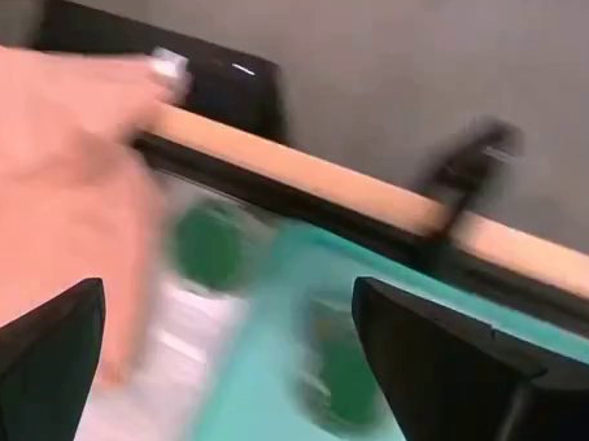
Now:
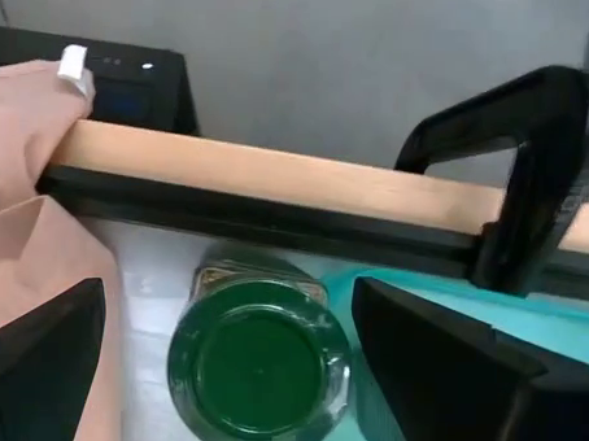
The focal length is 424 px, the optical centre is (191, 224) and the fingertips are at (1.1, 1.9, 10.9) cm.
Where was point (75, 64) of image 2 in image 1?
[168, 64]
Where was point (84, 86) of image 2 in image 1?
[175, 81]
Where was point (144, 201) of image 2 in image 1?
[195, 166]
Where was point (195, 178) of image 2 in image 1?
[235, 158]
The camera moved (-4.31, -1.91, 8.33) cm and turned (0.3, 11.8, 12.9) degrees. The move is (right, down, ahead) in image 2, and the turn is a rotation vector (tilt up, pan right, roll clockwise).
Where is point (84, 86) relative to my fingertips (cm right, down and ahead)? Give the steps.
Match in image 1: (175, 81)
Lens distortion: small
Corrected for the turn = (175, 81) rotated by (-0.3, -11.8, -12.9) degrees = (53, 96)
Disparity in x = 53 - 84 = -31 px
Pixels from centre = 53 - 191 = -138 px
Depth = (focal length × move right - pixels from centre × move ahead) / disparity = (424 × (-4.31) - (-138) × 8.33) / (-31) = (-1827.44 - (-1149.54)) / (-31) = -677.9 / (-31) = 21.9 cm
Right of the camera = (x - centre x) × depth / focal length = (84 - 191) × 21.9 / 424 = -5.5 cm
Down from the camera = (y - centre y) × depth / focal length = (86 - 224) × 21.9 / 424 = -7.1 cm
From the fingertips = (right, down, depth) - fingertips = (-5.5, -7.1, 21.9) - (1.1, 1.9, 10.9) = (-6.6, -9.0, 11.0) cm
Between the fingers? no
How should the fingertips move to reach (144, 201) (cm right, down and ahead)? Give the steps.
Match in image 1: (195, 166)
Lens distortion: small
Corrected for the turn = (195, 166) rotated by (-0.3, -11.8, -12.9) degrees = (94, 178)
Disparity in x = 94 - 144 = -50 px
Pixels from centre = 94 - 191 = -97 px
Depth = (focal length × move right - pixels from centre × move ahead) / disparity = (424 × (-4.31) - (-97) × 8.33) / (-50) = (-1827.44 - (-808.01)) / (-50) = -1019.43 / (-50) = 20.4 cm
Right of the camera = (x - centre x) × depth / focal length = (144 - 191) × 20.4 / 424 = -2.3 cm
Down from the camera = (y - centre y) × depth / focal length = (201 - 224) × 20.4 / 424 = -1.1 cm
From the fingertips = (right, down, depth) - fingertips = (-2.3, -1.1, 20.4) - (1.1, 1.9, 10.9) = (-3.4, -3.0, 9.5) cm
Between the fingers? no
